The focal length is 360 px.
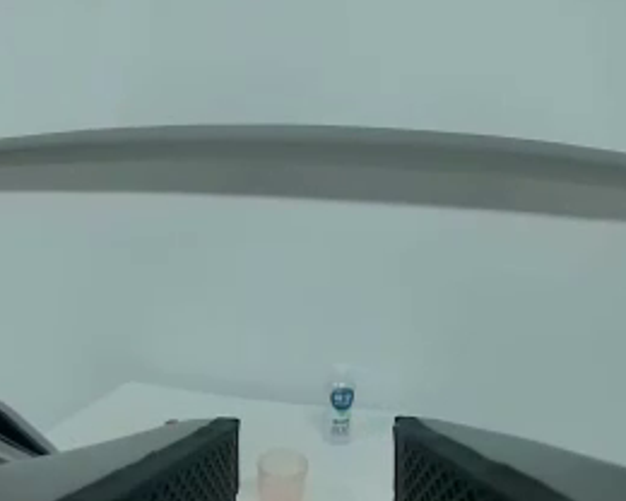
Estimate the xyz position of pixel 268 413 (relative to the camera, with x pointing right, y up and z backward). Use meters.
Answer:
(-0.115, -0.421, -0.894)

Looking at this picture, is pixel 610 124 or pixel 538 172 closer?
pixel 610 124

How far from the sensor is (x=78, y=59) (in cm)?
93.6

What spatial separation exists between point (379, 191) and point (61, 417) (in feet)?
4.383

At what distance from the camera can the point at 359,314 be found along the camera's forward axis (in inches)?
38.62

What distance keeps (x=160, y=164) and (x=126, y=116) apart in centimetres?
18.9

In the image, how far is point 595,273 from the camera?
901mm

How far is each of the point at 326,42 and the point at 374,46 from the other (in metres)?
0.122

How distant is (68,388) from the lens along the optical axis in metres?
1.096

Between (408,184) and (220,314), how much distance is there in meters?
0.645

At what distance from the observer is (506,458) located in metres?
0.074

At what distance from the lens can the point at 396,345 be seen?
38.11 inches

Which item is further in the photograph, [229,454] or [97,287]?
[97,287]

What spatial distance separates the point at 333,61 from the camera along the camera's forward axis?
2.770ft

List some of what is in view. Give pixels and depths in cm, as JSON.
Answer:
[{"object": "cup", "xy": [278, 480], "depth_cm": 50.5}]

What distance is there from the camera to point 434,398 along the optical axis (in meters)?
0.953

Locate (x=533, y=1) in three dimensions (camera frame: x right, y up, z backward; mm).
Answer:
(598, 677, -783)

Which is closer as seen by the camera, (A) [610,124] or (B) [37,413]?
(A) [610,124]
